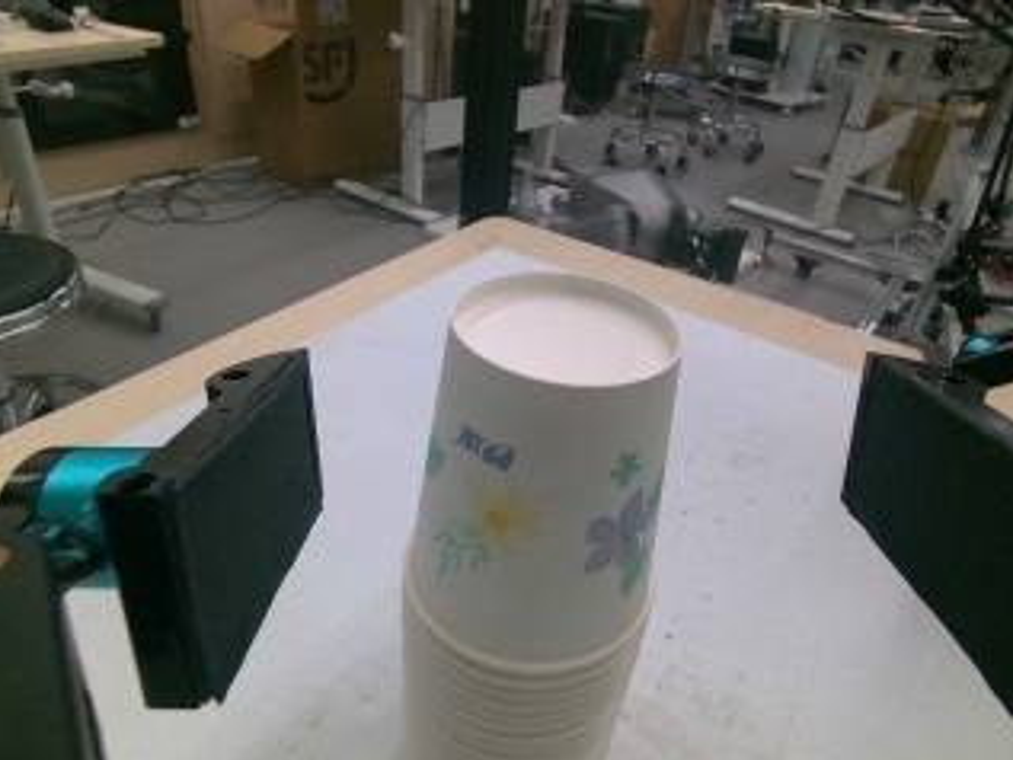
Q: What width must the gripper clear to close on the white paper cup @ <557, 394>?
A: 5.5 cm
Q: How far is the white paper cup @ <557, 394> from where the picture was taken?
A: 13.9 cm
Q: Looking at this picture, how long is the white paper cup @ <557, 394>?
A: 9.7 cm
